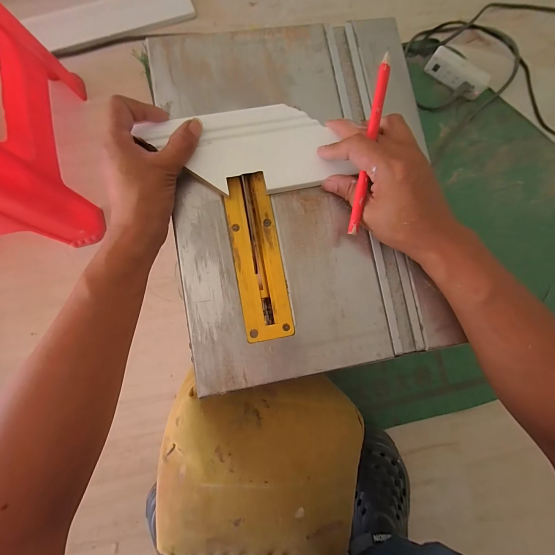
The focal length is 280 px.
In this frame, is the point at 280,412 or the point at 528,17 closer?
the point at 280,412

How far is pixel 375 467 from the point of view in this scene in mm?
494

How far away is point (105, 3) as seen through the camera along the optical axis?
0.616 m

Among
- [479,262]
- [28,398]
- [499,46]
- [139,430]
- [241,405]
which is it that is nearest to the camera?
[28,398]

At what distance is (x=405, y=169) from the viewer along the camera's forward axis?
245 millimetres

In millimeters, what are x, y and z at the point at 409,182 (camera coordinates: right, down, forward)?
(115, -83, 247)

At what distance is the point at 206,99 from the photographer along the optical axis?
1.039 ft

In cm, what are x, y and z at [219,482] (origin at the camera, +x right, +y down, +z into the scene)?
(-6.2, 22.0, 30.5)

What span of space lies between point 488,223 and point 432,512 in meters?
0.598

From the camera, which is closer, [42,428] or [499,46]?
[42,428]

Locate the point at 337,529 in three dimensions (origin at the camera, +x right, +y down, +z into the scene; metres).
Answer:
(0.071, 0.297, 0.333)

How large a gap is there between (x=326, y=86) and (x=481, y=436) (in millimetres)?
724

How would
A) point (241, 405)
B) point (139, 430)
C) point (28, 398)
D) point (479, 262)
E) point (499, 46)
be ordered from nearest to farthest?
point (28, 398), point (479, 262), point (241, 405), point (139, 430), point (499, 46)

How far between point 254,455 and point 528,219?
0.718 metres

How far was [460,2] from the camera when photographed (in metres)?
0.673

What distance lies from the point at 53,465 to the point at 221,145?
312 mm

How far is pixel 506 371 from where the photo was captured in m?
0.273

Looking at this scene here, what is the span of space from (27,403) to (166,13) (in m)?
0.805

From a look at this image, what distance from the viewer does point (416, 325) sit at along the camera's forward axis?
0.307 m

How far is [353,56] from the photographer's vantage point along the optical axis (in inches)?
13.35

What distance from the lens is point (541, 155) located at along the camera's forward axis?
65.5 centimetres

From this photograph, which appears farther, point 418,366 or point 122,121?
point 418,366

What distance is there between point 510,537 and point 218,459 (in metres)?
0.666
